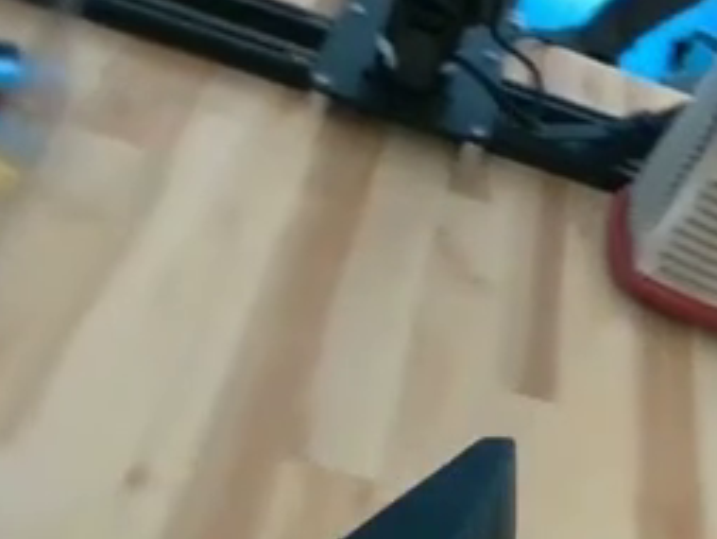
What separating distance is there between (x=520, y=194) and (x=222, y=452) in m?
0.290

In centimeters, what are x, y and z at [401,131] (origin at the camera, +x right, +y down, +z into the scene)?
(3.2, -9.5, 65.5)

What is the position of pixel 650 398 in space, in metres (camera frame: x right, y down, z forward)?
(0.170, 0.076, 0.518)

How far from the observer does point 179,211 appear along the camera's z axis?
55.4cm

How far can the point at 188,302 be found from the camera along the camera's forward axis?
0.506 meters

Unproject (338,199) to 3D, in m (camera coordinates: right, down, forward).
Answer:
(-0.009, -0.042, 0.589)

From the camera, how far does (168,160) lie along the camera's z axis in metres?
0.584

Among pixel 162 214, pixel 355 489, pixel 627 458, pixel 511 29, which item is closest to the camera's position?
pixel 355 489

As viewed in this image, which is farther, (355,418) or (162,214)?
(162,214)

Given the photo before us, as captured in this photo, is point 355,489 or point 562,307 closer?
point 355,489

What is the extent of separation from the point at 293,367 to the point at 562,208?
9.62 inches

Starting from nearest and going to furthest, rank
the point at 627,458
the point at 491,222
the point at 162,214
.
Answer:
the point at 627,458
the point at 162,214
the point at 491,222

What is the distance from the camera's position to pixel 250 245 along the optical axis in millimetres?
546

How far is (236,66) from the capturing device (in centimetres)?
66.5

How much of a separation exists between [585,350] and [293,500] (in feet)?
0.665

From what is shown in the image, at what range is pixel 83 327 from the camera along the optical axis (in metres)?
0.483

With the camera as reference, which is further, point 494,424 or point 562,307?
point 562,307

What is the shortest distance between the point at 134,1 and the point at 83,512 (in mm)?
380

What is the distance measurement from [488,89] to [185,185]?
228mm

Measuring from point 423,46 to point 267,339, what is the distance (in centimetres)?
23.9

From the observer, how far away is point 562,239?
0.607 meters

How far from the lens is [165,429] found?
44.9 cm

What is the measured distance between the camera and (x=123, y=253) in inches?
20.56
